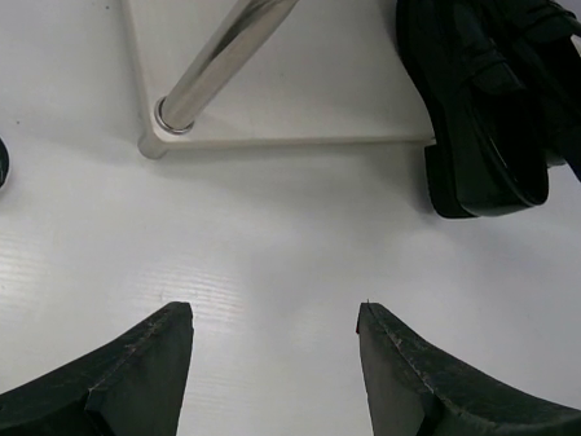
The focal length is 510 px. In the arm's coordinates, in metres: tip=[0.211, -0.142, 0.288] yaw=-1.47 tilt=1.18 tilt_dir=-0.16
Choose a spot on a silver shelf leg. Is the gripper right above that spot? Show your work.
Silver shelf leg: at (225, 51)
Where the gripper would land: (97, 348)
Error right in the picture ≈ 0.026 m
Error up in the picture ≈ 0.158 m
Picture right, in the arm's axes = (cos(yaw), sin(yaw)) = (cos(-1.47), sin(-1.47)) = (0.101, -0.995)
Picture up, in the arm's axes = (-sin(yaw), cos(yaw)) = (0.995, 0.101)
Move = error right × picture right + error up × picture up = 0.026 × (0.101, -0.995) + 0.158 × (0.995, 0.101) = (0.160, -0.010) m
New position = tip + move = (0.211, -0.142) + (0.160, -0.010) = (0.371, -0.152) m
Length of the move = √(0.160² + (-0.010)²) = 0.160 m
Lined up (within 0.02 m)? 0.160 ≥ 0.02, so no
